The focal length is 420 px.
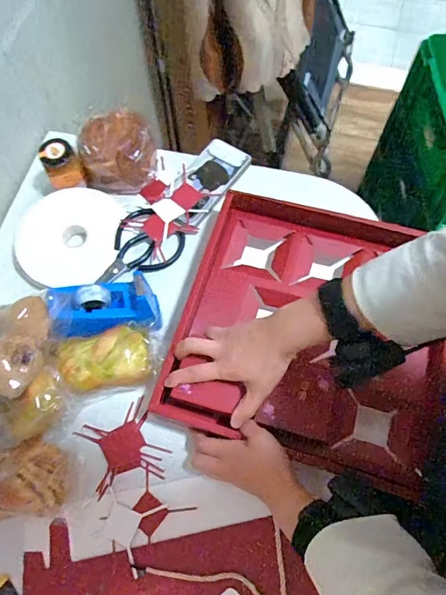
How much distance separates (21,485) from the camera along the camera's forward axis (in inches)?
17.27

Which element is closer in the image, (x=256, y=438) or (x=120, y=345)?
(x=256, y=438)

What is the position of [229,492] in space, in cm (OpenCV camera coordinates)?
(0.9, 24.0, 49.0)

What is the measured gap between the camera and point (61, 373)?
51.5cm

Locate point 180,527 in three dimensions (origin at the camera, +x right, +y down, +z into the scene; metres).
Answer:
(-0.050, 0.275, 0.470)

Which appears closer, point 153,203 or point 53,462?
point 53,462

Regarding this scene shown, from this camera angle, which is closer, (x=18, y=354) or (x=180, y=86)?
(x=18, y=354)

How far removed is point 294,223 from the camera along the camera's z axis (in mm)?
622

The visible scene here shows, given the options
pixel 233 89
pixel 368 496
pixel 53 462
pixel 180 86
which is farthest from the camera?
pixel 180 86

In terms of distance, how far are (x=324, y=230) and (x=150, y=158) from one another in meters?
0.29

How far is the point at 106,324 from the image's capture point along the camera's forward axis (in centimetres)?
54.3

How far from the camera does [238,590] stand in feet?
1.44

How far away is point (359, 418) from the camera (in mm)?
518

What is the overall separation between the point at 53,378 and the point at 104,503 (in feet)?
0.54

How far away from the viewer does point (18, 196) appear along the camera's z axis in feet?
2.28

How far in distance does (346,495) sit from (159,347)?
290 millimetres

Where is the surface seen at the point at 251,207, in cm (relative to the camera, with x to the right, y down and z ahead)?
(4.1, -12.7, 62.1)

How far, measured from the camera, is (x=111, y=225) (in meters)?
0.68

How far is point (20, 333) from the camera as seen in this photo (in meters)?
0.47

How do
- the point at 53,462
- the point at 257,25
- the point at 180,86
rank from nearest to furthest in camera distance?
the point at 53,462 → the point at 257,25 → the point at 180,86

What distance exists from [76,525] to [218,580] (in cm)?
18.1

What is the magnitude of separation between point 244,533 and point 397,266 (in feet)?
1.14
